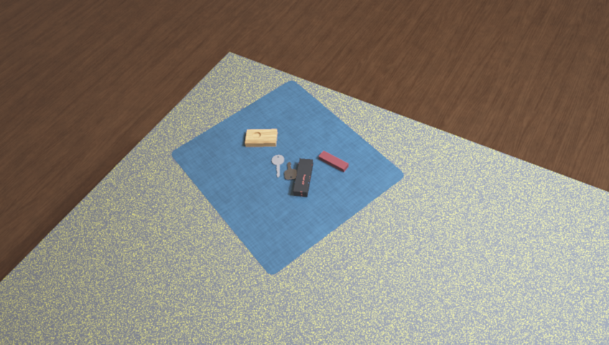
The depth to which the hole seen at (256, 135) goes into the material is 0.4 cm.
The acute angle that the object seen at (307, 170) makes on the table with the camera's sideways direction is 81 deg.
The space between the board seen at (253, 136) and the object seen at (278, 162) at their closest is 2.6 cm.
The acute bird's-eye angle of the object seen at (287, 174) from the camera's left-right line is 84 deg.
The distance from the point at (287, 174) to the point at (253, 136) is 12.6 cm.
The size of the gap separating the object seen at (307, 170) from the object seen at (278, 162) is 3.5 cm.
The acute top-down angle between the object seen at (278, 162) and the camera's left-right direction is 88 deg.
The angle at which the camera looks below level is 54 deg.
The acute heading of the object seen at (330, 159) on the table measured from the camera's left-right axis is 36 deg.
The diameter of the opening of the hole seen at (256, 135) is 1.9 cm.
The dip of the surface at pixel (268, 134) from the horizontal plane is 0 deg.
